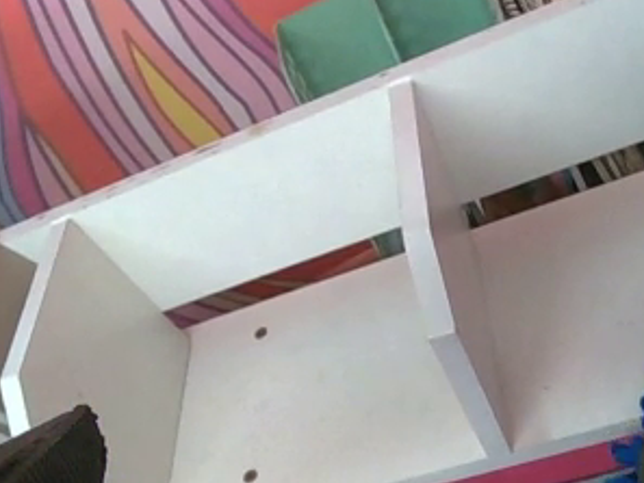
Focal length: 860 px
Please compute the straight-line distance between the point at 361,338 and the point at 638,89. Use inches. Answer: 7.3
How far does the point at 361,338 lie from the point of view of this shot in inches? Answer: 18.0
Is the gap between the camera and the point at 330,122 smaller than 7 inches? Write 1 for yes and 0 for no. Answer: 0
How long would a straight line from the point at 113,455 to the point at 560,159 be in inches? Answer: 10.4
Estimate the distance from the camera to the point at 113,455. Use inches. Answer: 16.4
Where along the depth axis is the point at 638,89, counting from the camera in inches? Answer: 15.7
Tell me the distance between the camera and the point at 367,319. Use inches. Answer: 18.2
